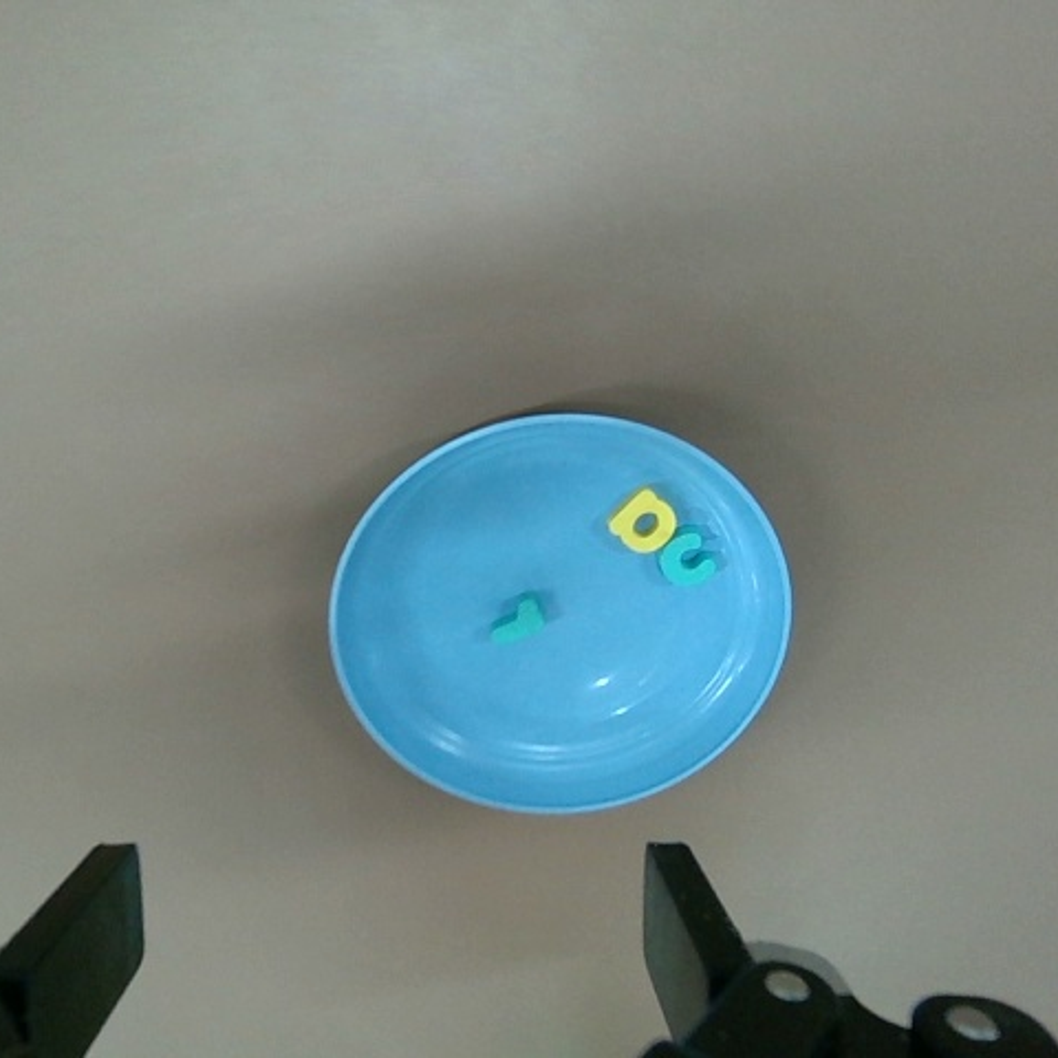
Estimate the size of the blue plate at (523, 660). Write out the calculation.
Actual size ~ 19.7 cm
Edges: (331, 613), (790, 613)
Size in pixels = 790 - 331 = 459 px
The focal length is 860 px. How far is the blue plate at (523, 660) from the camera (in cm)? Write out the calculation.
Distance = focal length * actual size / size in pixels = 860 * 19.7 / 459 = 36.9 cm
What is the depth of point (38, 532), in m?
0.381
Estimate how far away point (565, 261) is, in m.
0.328
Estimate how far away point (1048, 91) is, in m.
0.301
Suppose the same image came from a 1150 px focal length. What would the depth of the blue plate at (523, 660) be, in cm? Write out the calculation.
Distance = focal length * actual size / size in pixels = 1150 * 19.7 / 459 = 49.4 cm
